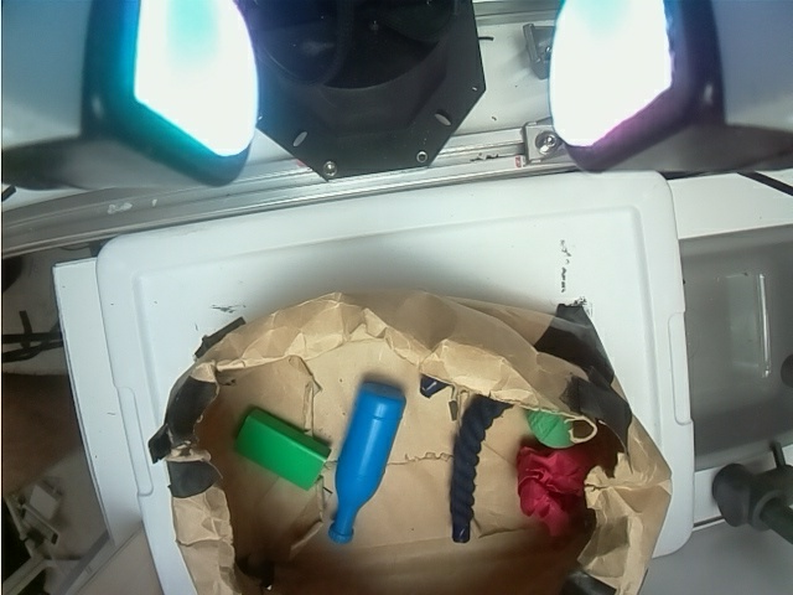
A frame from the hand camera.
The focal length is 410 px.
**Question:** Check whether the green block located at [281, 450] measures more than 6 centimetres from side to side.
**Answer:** No

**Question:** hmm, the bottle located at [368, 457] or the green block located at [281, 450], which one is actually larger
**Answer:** The bottle

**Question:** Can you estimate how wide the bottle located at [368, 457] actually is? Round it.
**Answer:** About 3 centimetres

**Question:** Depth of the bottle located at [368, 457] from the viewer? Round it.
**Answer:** About 27 centimetres

